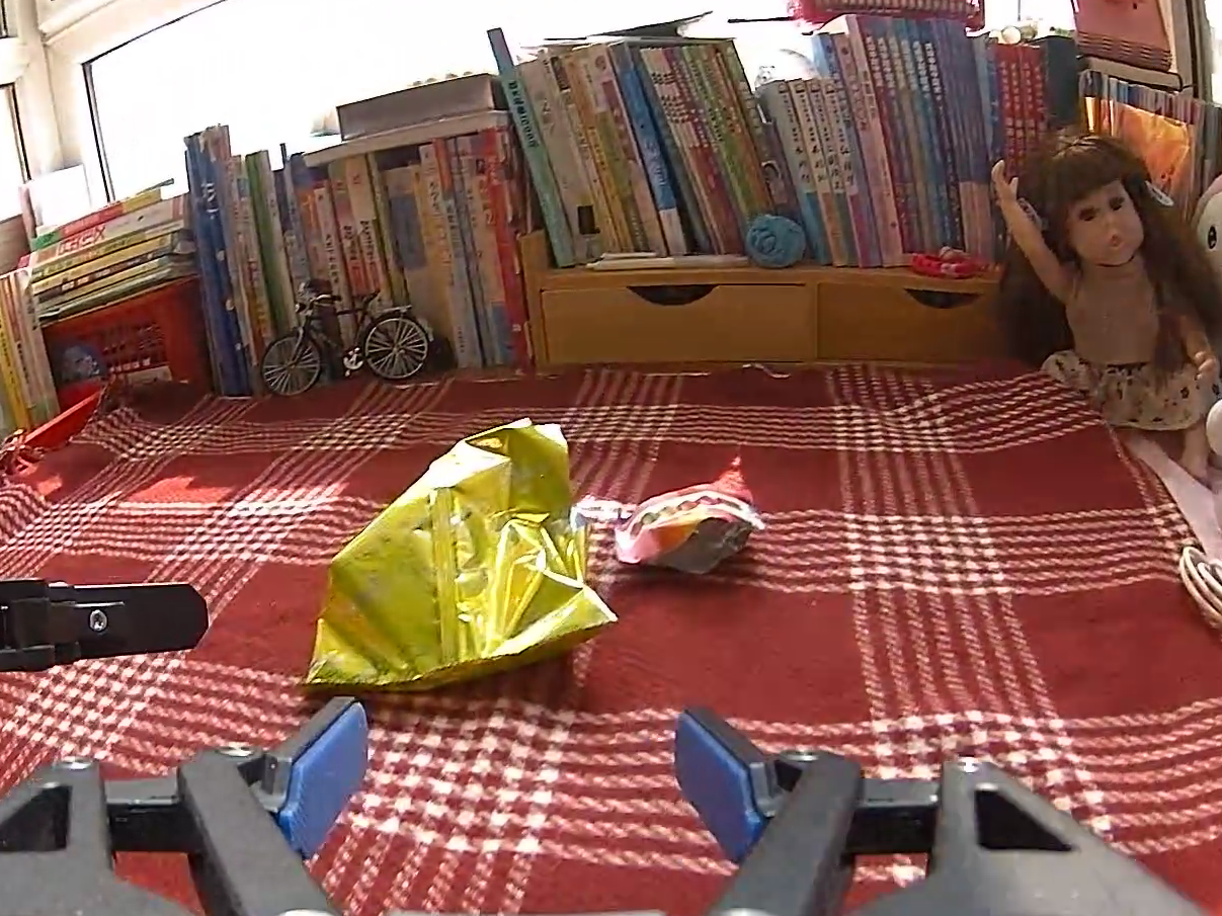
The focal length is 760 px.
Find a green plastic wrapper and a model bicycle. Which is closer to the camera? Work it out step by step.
Green plastic wrapper: pixel (466, 579), depth: about 34.2 cm
Model bicycle: pixel (393, 342), depth: about 74.8 cm
Comparison: 34.2 < 74.8
Closer: green plastic wrapper
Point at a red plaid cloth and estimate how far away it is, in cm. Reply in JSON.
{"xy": [961, 575], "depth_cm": 34.2}
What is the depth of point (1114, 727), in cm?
23.5
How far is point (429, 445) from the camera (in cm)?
55.7
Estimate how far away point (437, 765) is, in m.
0.287
